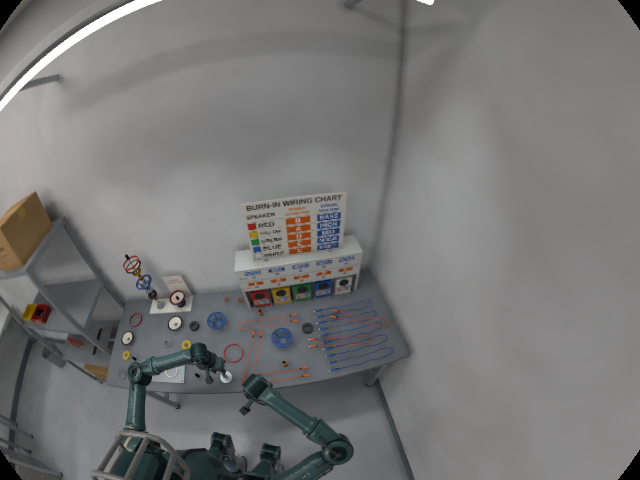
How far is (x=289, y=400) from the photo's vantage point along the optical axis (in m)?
1.43

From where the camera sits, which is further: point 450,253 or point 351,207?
point 351,207

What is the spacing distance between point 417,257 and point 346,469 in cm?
151.0

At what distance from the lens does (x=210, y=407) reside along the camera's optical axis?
1.31 meters

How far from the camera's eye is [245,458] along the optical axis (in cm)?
102.6

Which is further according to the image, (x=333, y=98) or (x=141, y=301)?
(x=141, y=301)

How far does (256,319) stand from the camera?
3.674ft

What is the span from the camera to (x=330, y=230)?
1.01m

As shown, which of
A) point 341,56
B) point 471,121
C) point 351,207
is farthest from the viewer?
point 351,207

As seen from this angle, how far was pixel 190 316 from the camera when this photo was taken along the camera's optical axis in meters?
1.10

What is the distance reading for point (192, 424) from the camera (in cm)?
117.0

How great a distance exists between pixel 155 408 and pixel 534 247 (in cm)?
244.6

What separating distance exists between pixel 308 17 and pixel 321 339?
1347 mm

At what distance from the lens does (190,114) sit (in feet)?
2.17

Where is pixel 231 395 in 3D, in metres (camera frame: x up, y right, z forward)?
(-1.207, -0.687, 1.416)

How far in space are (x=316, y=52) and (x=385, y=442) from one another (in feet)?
7.28

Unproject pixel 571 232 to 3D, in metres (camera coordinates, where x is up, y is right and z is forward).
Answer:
(0.015, 0.502, 0.262)

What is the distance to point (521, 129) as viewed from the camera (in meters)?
0.34

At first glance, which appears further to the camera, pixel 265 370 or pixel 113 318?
pixel 113 318

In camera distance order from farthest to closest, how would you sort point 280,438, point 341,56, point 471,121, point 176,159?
point 280,438, point 176,159, point 341,56, point 471,121

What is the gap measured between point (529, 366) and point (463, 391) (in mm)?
338

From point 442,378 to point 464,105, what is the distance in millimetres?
984

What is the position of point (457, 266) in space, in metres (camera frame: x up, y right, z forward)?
(-0.086, 0.447, 0.655)
